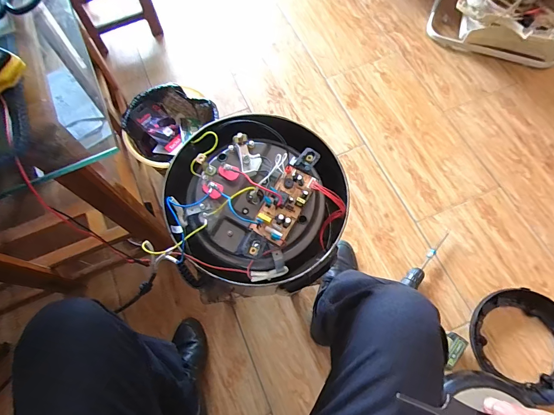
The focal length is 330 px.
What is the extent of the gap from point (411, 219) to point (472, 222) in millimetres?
172

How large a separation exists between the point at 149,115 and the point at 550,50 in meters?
1.359

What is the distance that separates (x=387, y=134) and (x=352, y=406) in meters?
0.929

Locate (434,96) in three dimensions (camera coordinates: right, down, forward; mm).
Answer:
(550, -394, 1221)

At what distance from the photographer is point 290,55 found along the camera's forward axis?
1.273 m

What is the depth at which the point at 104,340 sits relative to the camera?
1.459 ft

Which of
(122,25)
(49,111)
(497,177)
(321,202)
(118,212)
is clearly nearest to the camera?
(49,111)

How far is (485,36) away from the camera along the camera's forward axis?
1.251 m

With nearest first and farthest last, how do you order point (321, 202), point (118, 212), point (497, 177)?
point (321, 202) < point (118, 212) < point (497, 177)

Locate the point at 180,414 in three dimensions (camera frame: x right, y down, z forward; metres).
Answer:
(-0.201, 0.429, 0.672)

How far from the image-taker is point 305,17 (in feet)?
4.401

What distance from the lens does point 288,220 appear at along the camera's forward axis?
1.443 feet

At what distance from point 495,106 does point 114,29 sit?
4.615 feet

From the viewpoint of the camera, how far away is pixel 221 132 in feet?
1.707

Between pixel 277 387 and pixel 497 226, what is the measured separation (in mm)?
796

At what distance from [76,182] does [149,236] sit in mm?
343

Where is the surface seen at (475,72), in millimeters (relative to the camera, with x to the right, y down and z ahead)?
(711, -488, 1259)

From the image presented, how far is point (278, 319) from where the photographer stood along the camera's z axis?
0.933m

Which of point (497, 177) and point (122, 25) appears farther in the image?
point (122, 25)

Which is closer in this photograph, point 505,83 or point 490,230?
point 490,230

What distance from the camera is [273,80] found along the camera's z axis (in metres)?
1.228

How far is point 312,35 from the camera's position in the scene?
1302 mm

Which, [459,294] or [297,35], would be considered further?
[297,35]
